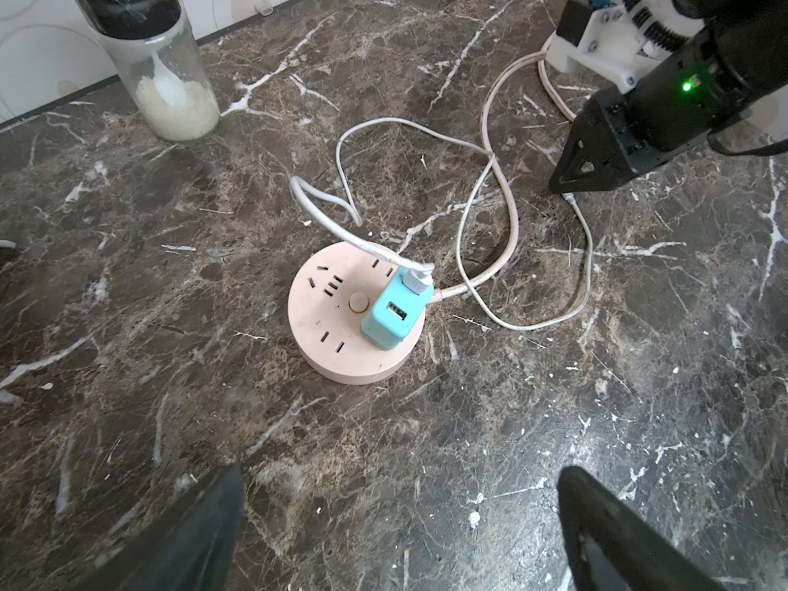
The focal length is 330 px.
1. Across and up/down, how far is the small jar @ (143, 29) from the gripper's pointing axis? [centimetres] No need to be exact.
left: 18, then up: 14
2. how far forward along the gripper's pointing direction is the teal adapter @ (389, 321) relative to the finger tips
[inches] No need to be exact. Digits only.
4
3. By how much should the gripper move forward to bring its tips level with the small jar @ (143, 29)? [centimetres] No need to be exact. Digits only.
22
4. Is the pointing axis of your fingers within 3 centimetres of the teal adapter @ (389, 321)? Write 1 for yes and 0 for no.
1
